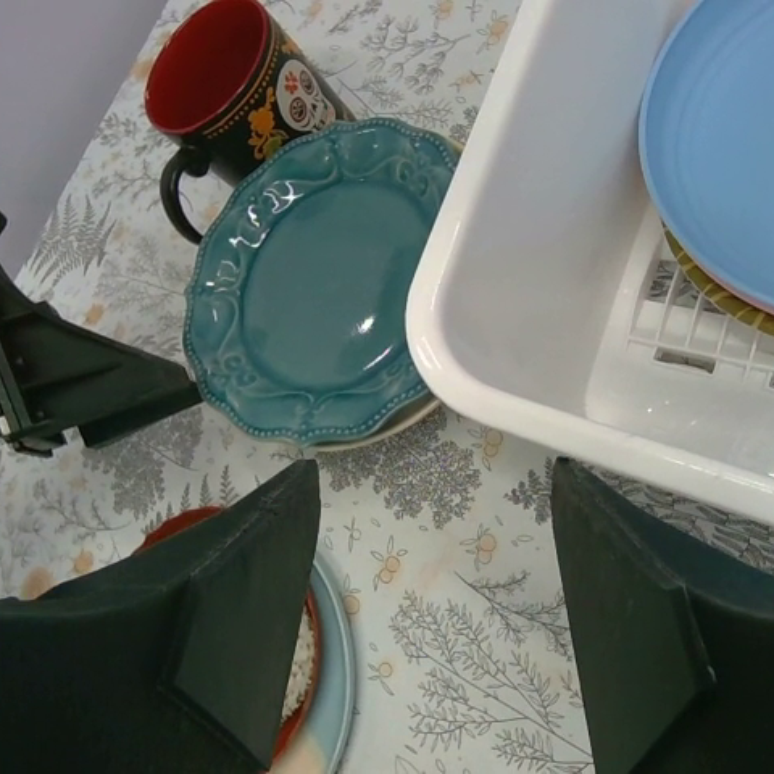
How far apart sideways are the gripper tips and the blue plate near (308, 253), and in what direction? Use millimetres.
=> Should be 82 millimetres to the left.
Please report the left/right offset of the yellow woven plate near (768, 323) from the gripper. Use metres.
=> Should be 0.142 metres to the right.
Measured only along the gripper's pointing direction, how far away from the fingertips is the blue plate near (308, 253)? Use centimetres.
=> The blue plate near (308, 253): 23.9 centimetres.
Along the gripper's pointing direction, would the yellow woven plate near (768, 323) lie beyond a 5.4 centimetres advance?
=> yes
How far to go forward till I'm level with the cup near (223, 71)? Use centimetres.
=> Approximately 37.1 centimetres.
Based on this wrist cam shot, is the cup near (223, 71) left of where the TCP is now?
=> yes
